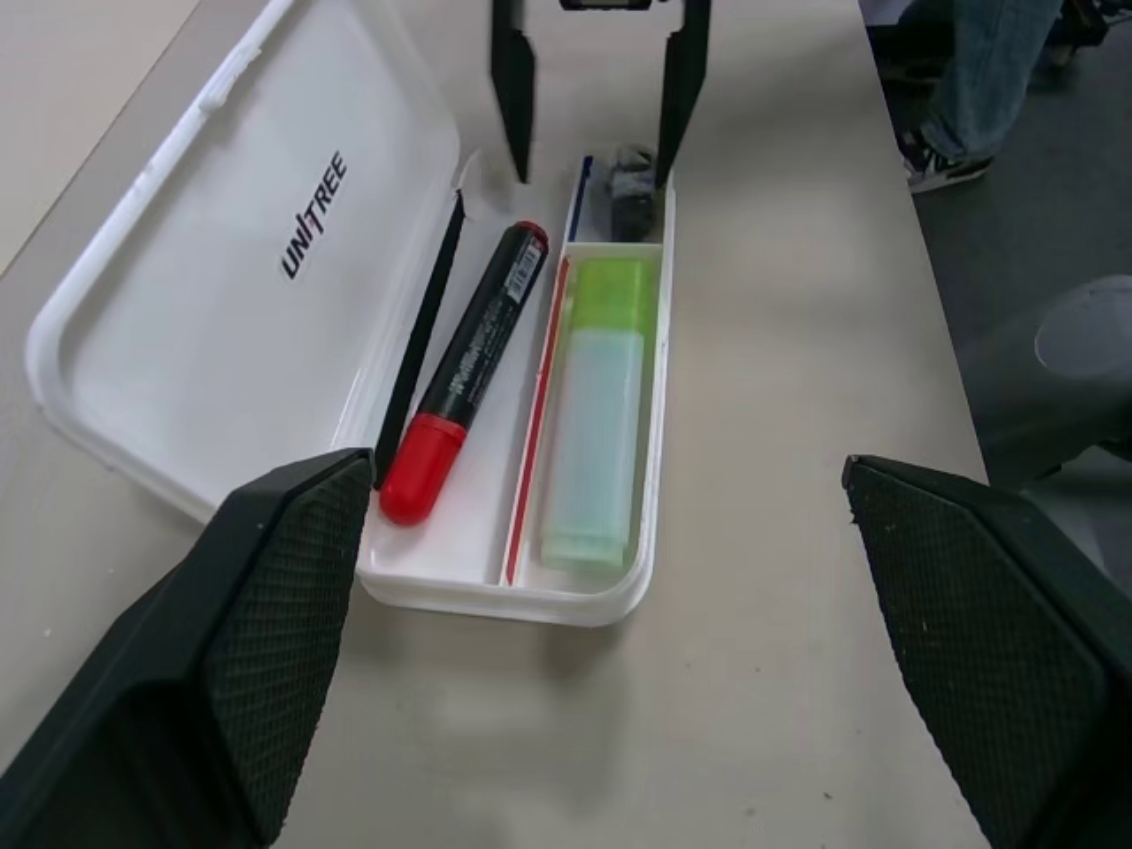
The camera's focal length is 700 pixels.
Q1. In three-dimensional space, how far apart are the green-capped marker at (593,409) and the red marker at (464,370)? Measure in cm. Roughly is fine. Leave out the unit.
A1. 4

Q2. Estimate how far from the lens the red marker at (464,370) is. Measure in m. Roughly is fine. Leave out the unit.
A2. 0.22

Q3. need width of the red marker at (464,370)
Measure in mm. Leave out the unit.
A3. 17

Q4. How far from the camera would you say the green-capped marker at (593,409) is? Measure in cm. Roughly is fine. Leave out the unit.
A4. 22

